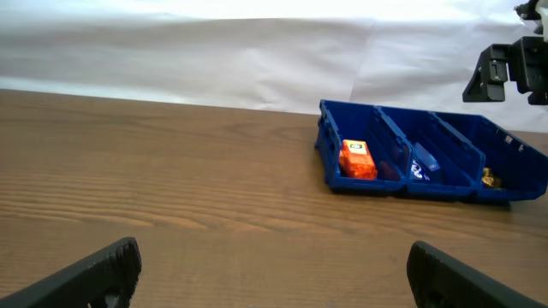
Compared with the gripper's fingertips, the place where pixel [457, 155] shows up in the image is higher.
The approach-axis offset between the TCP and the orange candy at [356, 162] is 27.8 centimeters.
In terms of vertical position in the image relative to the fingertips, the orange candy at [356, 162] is further up.
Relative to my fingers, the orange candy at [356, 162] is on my right.
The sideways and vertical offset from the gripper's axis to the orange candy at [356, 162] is 10.6 centimeters right and 10.9 centimeters down.
